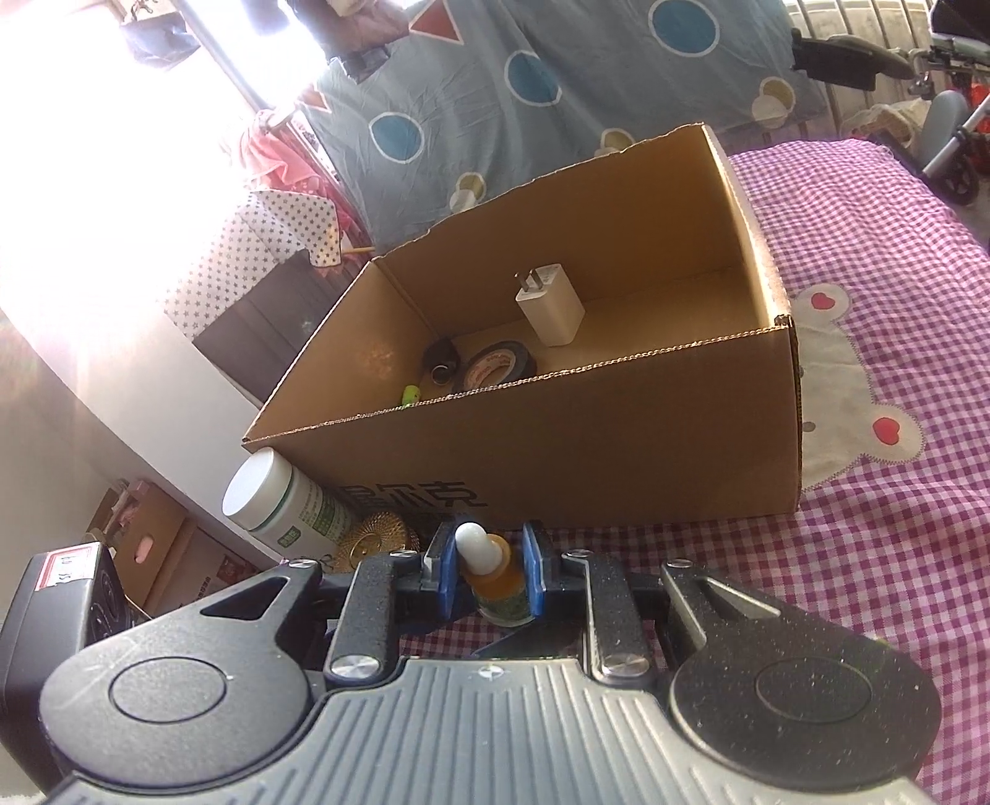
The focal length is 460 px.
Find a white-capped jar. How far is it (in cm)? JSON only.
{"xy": [273, 501], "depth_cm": 24.1}
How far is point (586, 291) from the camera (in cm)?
35.3
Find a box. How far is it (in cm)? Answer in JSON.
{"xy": [668, 415], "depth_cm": 14.9}
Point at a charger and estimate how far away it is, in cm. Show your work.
Pixel: (548, 300)
Edge pixels: (531, 270), (571, 342)
Span in pixels = sqrt((571 - 531)^2 + (342 - 270)^2) = 82 px
True span: about 6.1 cm
Depth = focal length * true span / span in pixels = 460 * 6.1 / 82 = 34.2 cm
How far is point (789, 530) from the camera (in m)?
0.168
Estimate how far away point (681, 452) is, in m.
0.162
